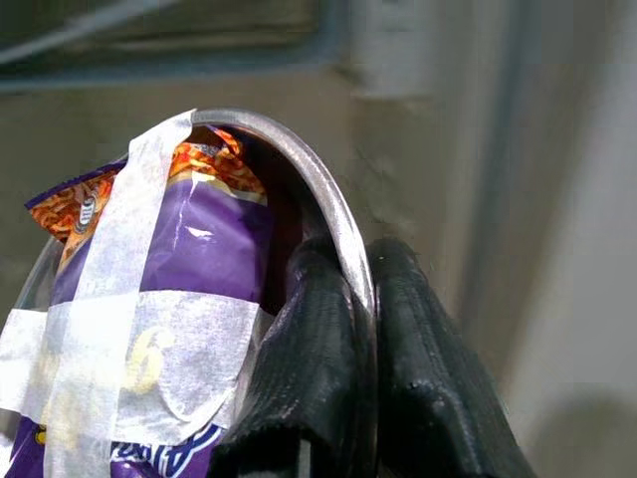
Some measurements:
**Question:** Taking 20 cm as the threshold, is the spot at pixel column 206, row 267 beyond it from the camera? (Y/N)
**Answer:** N.

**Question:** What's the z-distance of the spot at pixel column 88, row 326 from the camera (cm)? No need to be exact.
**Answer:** It's about 11 cm away.

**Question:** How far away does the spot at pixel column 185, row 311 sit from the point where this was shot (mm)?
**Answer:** It's 104 mm away.

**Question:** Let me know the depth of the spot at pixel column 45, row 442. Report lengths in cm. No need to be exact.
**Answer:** Close to 11 cm.

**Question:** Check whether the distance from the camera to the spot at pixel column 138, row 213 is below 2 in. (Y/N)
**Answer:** N.

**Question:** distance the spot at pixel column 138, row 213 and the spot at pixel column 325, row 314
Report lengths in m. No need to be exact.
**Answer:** Around 0.08 m.

